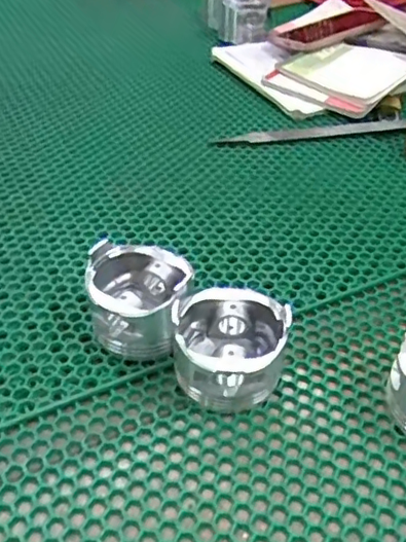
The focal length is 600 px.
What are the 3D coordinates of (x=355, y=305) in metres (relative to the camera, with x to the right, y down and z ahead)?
(0.120, 0.028, 0.464)

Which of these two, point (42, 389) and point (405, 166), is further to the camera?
point (405, 166)

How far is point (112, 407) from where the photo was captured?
1.292ft

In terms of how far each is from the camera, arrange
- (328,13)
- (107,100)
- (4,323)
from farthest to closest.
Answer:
1. (328,13)
2. (107,100)
3. (4,323)

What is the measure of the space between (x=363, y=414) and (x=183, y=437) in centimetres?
11.9

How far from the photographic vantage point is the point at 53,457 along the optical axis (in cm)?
36.9

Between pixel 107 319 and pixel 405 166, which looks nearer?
pixel 107 319

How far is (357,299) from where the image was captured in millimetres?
469

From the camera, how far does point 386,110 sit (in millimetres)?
692

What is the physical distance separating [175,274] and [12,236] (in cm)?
17.5

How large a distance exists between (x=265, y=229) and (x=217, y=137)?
17.1 cm

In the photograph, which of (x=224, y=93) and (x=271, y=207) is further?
(x=224, y=93)

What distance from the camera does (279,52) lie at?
797 millimetres

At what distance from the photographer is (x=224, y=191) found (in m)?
0.578

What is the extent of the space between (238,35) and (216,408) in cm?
61.3

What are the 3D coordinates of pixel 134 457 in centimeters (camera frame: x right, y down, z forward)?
(-4.1, 11.3, 36.9)

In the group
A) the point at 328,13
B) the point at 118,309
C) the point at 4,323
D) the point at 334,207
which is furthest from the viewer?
the point at 328,13

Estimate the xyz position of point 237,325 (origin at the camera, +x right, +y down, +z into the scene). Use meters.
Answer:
(0.024, 0.037, 0.405)

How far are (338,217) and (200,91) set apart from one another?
0.992 feet

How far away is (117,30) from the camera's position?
0.896 metres

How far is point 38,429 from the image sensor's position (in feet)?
1.255

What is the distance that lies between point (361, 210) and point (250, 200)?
0.345 ft

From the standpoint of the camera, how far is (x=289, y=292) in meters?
0.471
